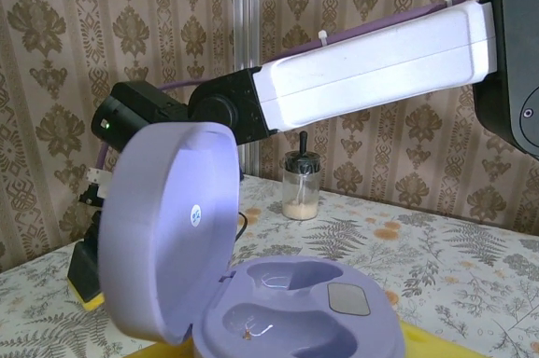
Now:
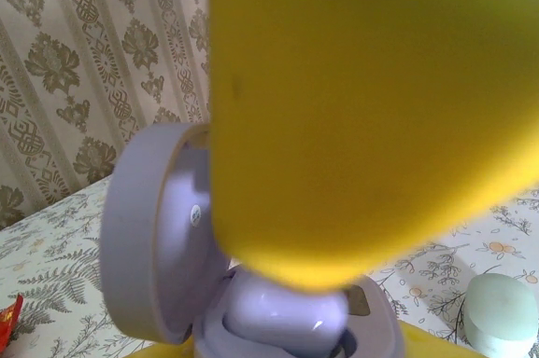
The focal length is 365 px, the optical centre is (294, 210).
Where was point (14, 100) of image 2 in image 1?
[18, 160]
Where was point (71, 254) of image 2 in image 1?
[52, 318]
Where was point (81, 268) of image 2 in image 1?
[62, 334]
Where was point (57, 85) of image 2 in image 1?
[60, 149]
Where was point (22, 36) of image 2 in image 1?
[39, 106]
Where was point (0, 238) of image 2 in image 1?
out of view
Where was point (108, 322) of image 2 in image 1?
out of view
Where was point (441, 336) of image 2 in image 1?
out of view
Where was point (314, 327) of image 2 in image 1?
moved
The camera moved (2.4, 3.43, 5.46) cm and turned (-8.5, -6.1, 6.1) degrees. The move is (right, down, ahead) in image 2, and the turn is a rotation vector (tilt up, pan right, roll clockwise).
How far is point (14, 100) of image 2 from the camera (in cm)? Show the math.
In image 1: (18, 160)
Lens distortion: small
Without the rotation = (18, 160) rotated by (8.5, 6.1, -6.1) degrees = (63, 136)
Parallax in x = 63 − 14 = 49 px
Pixels from centre = 63 − 294 = -231 px
Depth = (focal length × move right − pixels from centre × move ahead) ÷ parallax = (365 × 2.4 − (-231) × 5.46) ÷ 49 = (876 − (-1261.26)) ÷ 49 = 2137.26 ÷ 49 = 43.6 cm
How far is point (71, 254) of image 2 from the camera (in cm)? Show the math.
In image 1: (52, 318)
Lens distortion: small
Without the rotation = (52, 318) rotated by (8.5, 6.1, -6.1) degrees = (120, 277)
Parallax in x = 120 − 71 = 49 px
Pixels from centre = 120 − 294 = -174 px
Depth = (focal length × move right − pixels from centre × move ahead) ÷ parallax = (365 × 2.4 − (-174) × 5.46) ÷ 49 = (876 − (-950.04)) ÷ 49 = 1826.04 ÷ 49 = 37.3 cm
